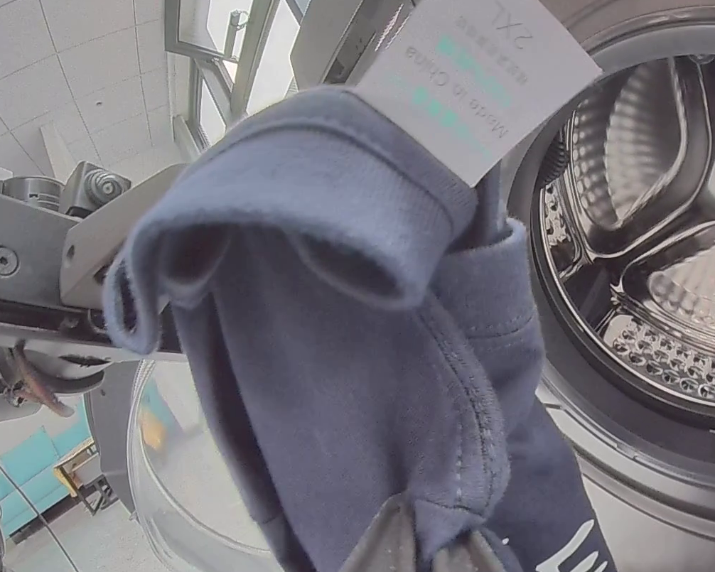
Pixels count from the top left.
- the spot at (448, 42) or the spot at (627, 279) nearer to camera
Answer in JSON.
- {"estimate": "spot at (448, 42)"}
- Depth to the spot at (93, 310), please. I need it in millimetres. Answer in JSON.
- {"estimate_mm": 119}
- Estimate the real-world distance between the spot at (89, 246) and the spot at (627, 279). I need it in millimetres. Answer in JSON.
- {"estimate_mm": 607}
